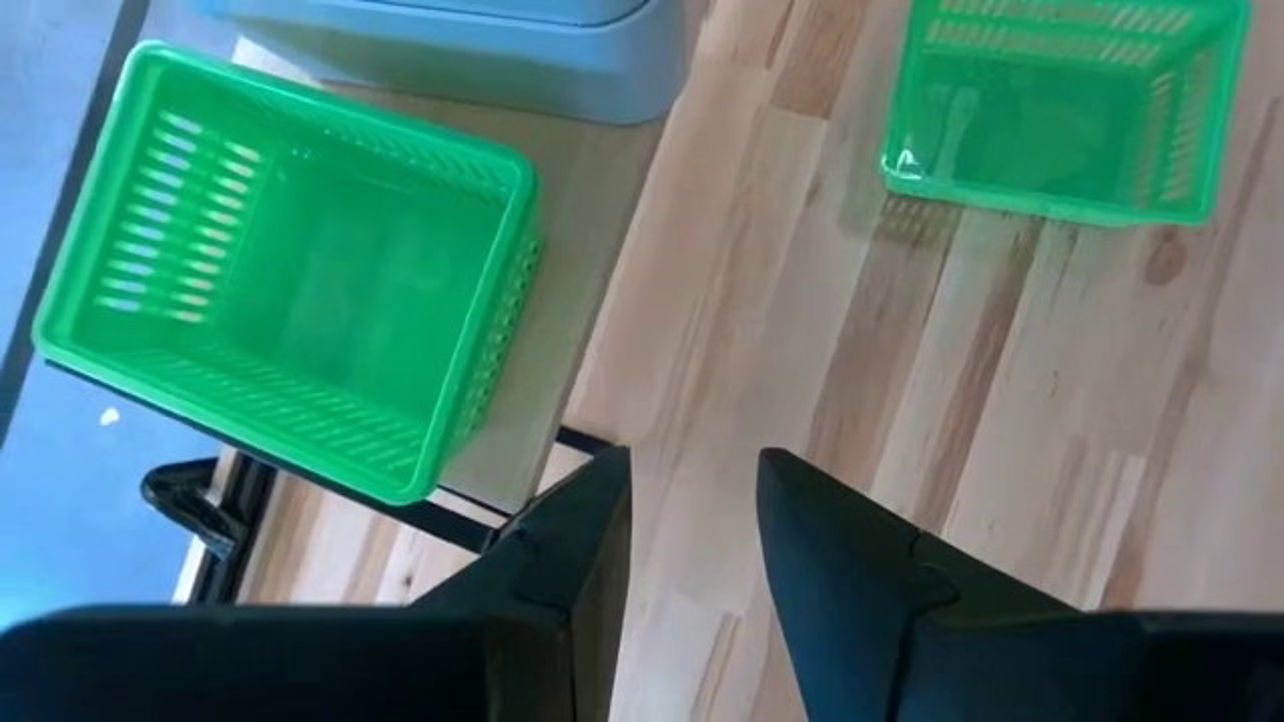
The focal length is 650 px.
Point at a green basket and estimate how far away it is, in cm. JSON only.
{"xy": [287, 291], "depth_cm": 27.1}
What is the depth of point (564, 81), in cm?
20.6
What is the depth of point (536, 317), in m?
0.258
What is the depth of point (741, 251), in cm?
39.5
